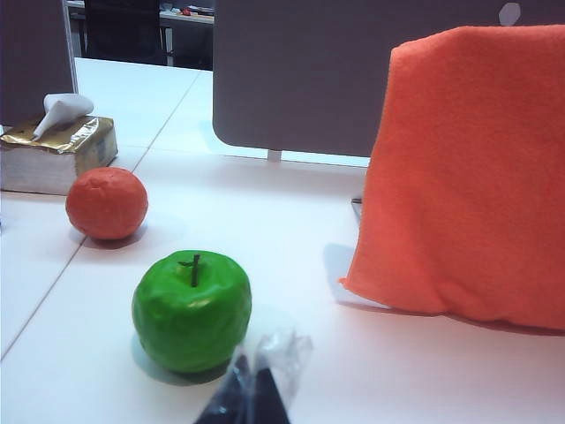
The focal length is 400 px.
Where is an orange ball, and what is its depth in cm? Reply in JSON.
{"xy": [106, 202], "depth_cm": 37.2}
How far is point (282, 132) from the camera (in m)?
0.634
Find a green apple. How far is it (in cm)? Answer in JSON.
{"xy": [192, 310], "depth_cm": 24.6}
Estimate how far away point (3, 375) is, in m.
0.262
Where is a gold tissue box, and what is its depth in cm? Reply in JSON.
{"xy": [58, 150], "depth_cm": 45.7}
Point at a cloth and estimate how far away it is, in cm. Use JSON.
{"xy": [467, 177], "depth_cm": 31.0}
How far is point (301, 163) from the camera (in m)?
0.665
